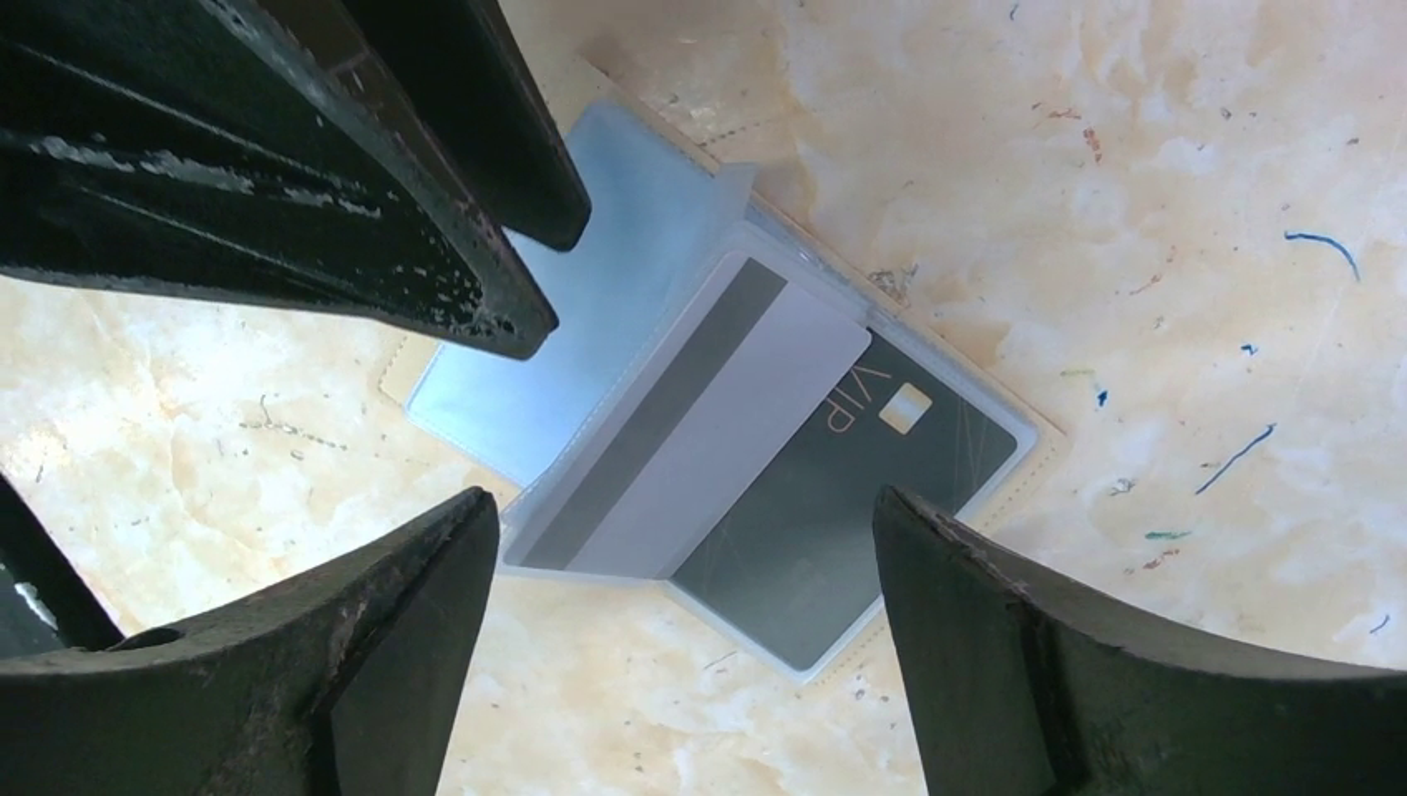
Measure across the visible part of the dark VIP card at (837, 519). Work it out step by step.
Physical size ~ 8.5 cm
Edges: (743, 632), (948, 389)
Size in the image = sqrt((948 - 743)**2 + (632 - 389)**2) = 318 px
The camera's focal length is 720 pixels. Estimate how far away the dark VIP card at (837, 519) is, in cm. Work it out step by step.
Depth = focal length * physical size / size in the image = 720 * 8.5 / 318 = 19.2 cm
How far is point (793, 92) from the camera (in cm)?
16.8
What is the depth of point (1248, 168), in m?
0.164
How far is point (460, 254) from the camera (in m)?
0.106
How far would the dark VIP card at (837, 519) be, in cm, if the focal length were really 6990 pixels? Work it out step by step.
Depth = focal length * physical size / size in the image = 6990 * 8.5 / 318 = 186.8 cm
